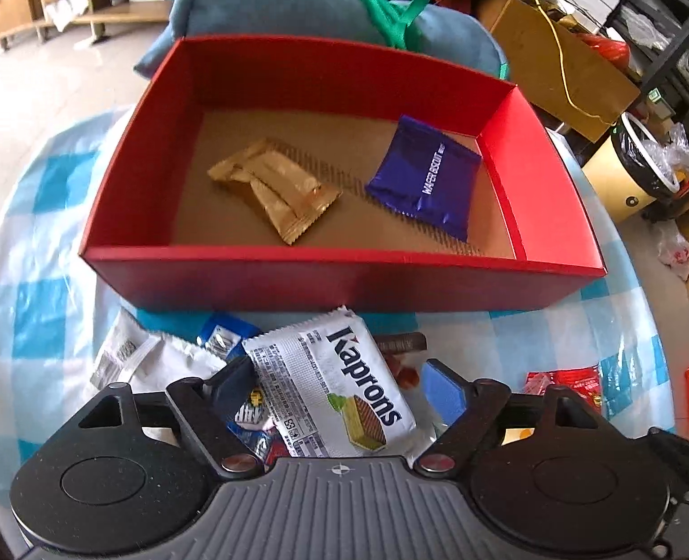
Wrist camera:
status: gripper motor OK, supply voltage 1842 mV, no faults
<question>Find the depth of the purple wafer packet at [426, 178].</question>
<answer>About 22.6 cm from the camera.</answer>
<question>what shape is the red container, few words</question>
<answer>rectangular, open-topped</answer>
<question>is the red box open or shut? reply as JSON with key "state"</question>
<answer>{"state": "open"}</answer>
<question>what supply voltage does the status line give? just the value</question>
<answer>1842 mV</answer>
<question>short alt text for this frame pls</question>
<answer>Gripper over wrapped snacks beside a box</answer>
